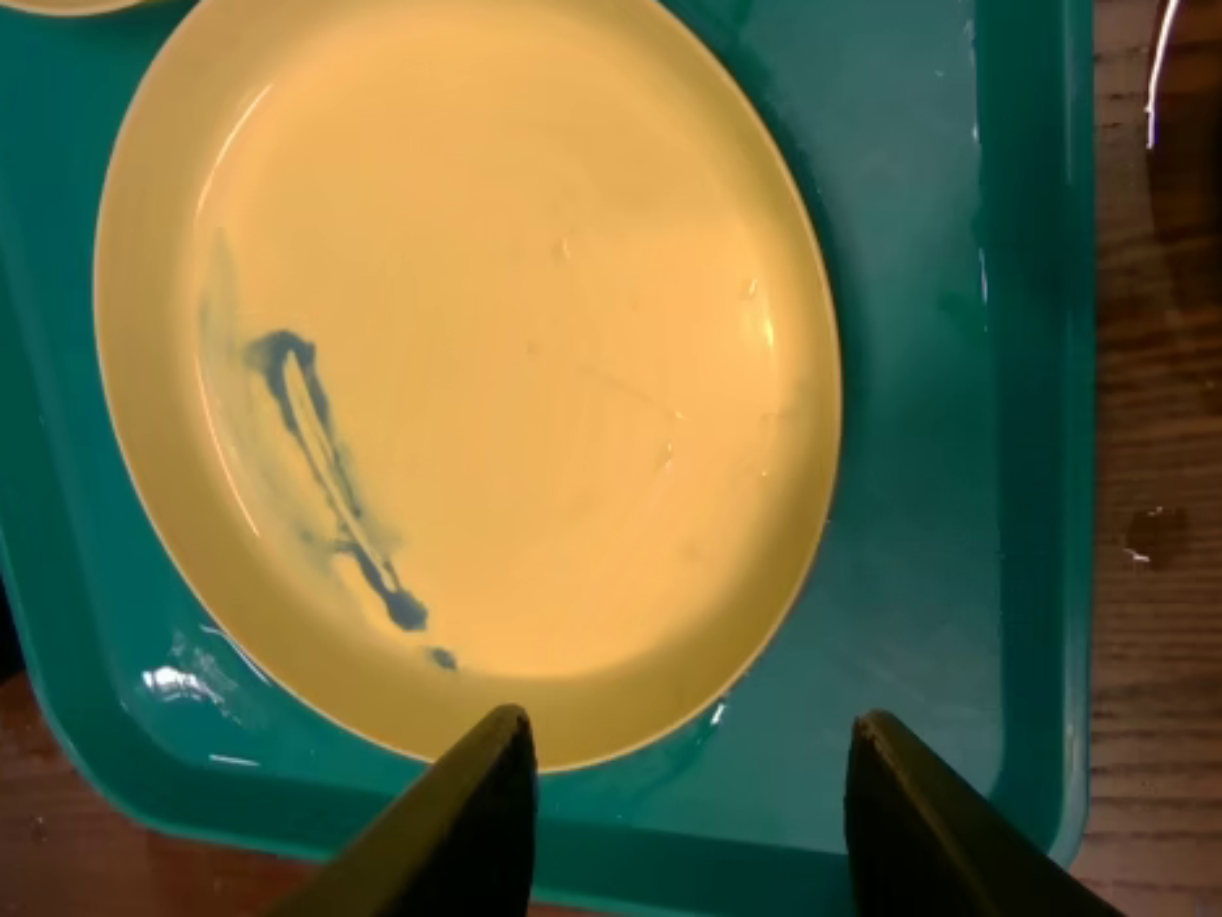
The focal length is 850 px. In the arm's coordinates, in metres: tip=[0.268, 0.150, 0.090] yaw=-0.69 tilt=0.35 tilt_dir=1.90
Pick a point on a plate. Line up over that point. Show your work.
Plate: at (471, 346)
Spot straight below the gripper: (815, 516)
Gap right in the image ≈ -0.083 m
Gap up in the image ≈ 0.030 m
Image right, in the arm's axes = (cos(yaw), sin(yaw)) = (cos(-0.69), sin(-0.69)) = (0.771, -0.637)
Image up, in the arm's axes = (-sin(yaw), cos(yaw)) = (0.637, 0.771)
Move = gap right × image right + gap up × image up = -0.083 × (0.771, -0.637) + 0.030 × (0.637, 0.771) = (-0.045, 0.076) m
Goal = tip + move = (0.268, 0.150) + (-0.045, 0.076) = (0.223, 0.226) m
Distance to move = √((-0.045)² + 0.076²) = 0.088 m
Lined up before the move (within 0.02 m)? 0.088 ≥ 0.02, so no
